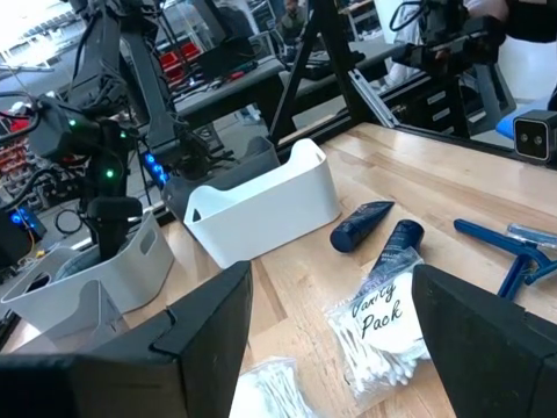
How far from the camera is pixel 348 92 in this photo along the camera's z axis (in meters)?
0.76

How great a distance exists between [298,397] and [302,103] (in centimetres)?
76.6

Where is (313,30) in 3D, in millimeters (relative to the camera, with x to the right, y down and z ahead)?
(69, -341, 717)

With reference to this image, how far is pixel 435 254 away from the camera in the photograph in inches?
12.94

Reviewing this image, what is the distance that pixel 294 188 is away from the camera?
42.4 centimetres

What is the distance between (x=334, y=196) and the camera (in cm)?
45.2

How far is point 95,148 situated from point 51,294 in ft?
0.60

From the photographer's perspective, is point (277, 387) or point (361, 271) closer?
point (277, 387)

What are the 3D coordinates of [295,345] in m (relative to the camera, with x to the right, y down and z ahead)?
(0.014, 0.109, 0.298)

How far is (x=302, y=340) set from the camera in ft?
0.98

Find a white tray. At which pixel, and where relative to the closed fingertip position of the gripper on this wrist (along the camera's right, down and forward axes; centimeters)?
(262,209), offset (-3.3, -1.9, 32.0)

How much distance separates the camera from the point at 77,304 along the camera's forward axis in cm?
46.0

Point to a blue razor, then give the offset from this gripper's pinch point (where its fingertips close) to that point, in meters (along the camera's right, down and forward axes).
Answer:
(512,243), offset (0.167, 0.007, 0.175)

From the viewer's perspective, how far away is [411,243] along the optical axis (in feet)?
1.05

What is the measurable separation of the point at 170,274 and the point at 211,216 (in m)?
0.15

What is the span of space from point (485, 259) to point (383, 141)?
299 millimetres

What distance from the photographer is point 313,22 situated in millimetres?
711

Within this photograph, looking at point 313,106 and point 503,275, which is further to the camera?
point 313,106

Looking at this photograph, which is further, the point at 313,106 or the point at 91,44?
the point at 313,106
